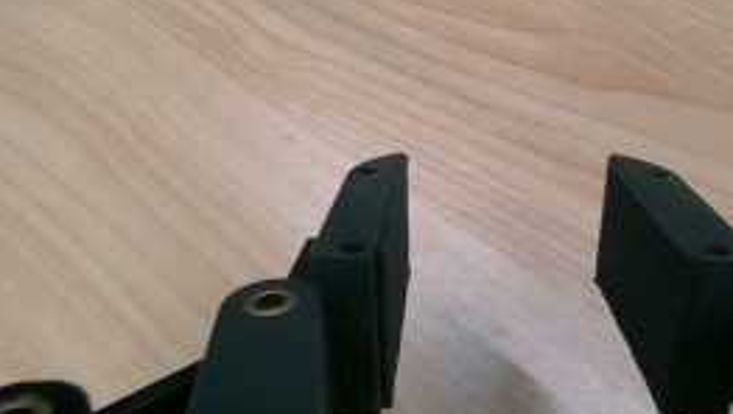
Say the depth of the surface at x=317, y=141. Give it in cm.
That's 16.1 centimetres.

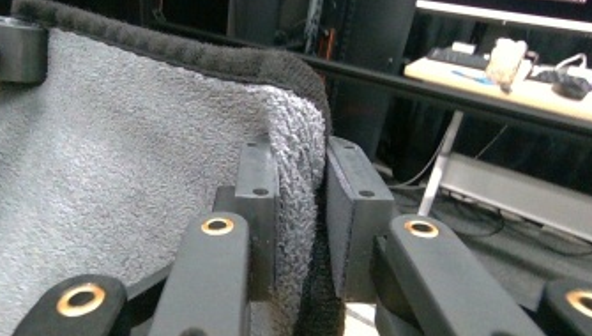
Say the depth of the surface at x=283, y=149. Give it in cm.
That's 9.7 centimetres.

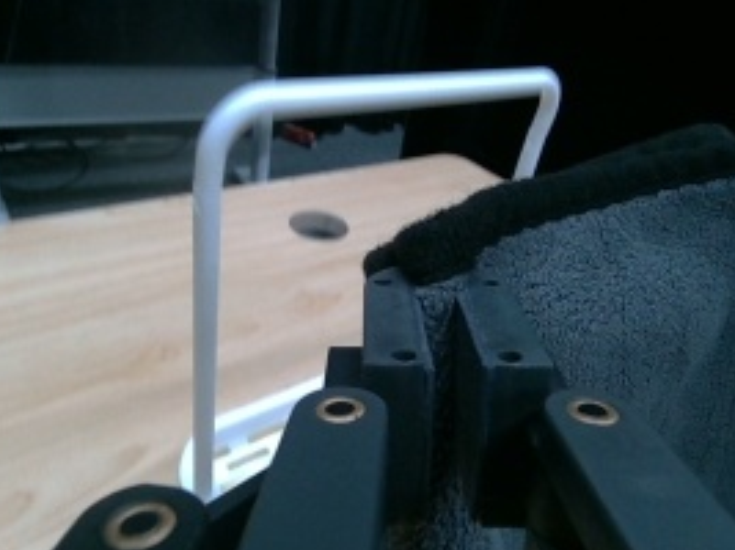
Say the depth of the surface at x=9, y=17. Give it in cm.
That's 155.9 centimetres.

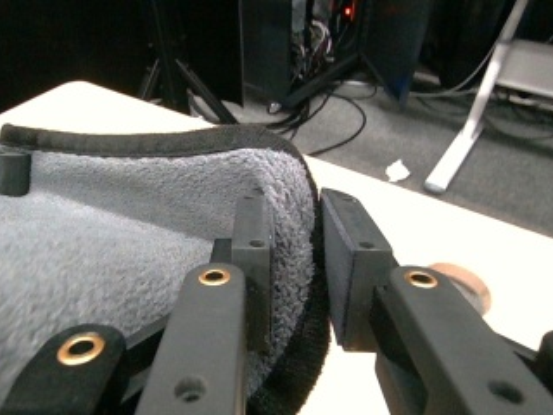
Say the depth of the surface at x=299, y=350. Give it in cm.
That's 9.3 centimetres.

